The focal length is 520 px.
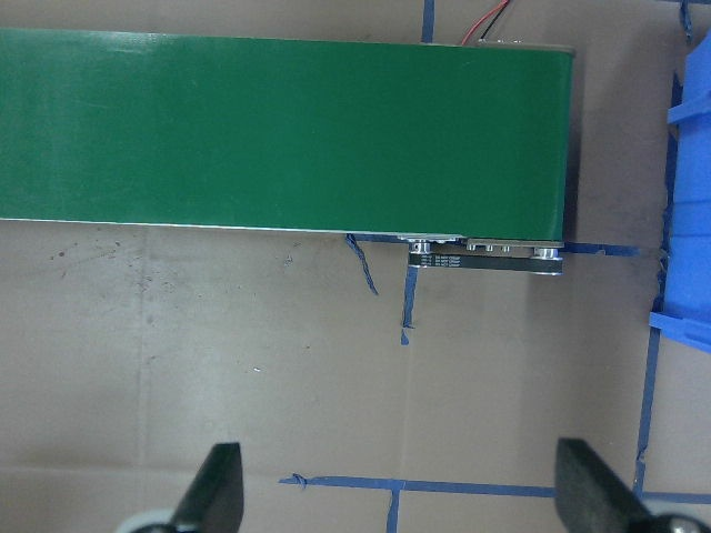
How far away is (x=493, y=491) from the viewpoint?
50.2 centimetres

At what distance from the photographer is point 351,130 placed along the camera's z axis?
1.349 ft

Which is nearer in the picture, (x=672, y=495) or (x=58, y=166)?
(x=58, y=166)

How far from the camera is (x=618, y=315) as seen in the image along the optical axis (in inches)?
19.42

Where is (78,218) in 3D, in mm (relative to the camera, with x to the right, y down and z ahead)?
(-224, -39, 414)

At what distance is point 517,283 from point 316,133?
0.771 feet

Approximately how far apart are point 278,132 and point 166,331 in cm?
22.0

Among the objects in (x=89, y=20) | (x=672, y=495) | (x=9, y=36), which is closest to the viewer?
(x=9, y=36)

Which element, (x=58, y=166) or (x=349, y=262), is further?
(x=349, y=262)

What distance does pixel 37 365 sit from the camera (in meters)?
0.491

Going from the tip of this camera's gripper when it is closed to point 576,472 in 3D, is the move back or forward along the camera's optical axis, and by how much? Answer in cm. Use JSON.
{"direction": "back", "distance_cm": 2.9}

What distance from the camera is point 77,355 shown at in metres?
0.491

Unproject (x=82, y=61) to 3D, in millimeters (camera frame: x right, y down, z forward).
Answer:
(-218, -162, 408)

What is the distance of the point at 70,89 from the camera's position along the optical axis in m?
0.409

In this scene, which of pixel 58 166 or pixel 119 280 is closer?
pixel 58 166

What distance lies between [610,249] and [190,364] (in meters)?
0.414

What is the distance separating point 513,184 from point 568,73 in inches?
3.84

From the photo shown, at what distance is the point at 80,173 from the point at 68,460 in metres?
0.281

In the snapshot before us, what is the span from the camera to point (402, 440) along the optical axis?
19.62 inches

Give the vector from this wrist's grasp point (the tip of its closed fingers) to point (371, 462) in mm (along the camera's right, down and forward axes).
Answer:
(2, 132, 339)

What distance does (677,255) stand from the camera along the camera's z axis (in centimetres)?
47.2

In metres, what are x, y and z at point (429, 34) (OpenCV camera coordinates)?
(0.066, -0.214, 0.476)

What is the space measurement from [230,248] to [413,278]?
0.175 m

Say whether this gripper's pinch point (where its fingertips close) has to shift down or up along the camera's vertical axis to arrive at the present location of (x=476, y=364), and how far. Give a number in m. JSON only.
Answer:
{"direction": "down", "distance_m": 0.037}

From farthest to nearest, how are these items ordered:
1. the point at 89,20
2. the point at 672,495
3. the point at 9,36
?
the point at 672,495 > the point at 89,20 > the point at 9,36

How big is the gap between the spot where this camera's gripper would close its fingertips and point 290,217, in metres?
0.279

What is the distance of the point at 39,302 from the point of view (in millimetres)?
487
